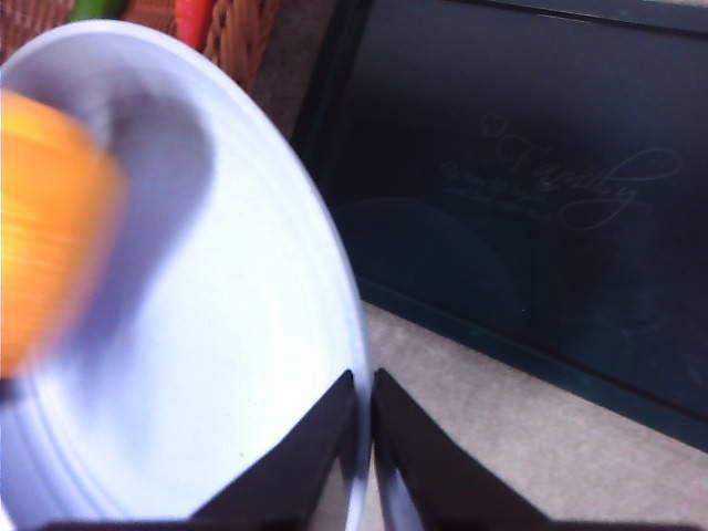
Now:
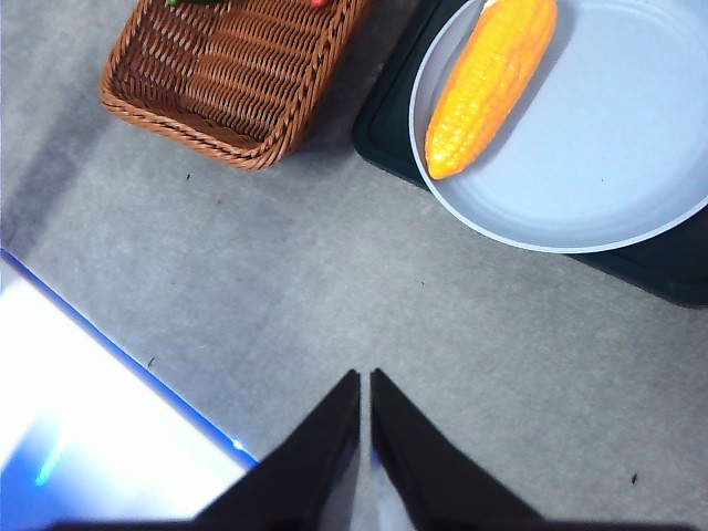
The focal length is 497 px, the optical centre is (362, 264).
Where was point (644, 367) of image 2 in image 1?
out of view
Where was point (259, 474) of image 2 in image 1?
on the gripper
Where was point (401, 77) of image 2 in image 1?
[318, 144]
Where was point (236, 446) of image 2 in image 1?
out of view
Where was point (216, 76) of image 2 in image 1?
hidden
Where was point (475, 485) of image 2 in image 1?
on the gripper
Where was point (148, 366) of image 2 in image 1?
out of view
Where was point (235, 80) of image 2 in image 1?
hidden
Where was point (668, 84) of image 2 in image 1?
out of view
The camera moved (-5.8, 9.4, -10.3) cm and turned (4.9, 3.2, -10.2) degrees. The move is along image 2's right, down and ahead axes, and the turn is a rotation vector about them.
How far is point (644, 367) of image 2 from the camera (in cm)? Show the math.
Same point in image 1: out of view, so can't triangulate
Estimated depth: about 28.3 cm
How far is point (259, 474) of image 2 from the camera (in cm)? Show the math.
Same point in image 1: it moves with the camera, so can't triangulate
Estimated depth: about 7.6 cm
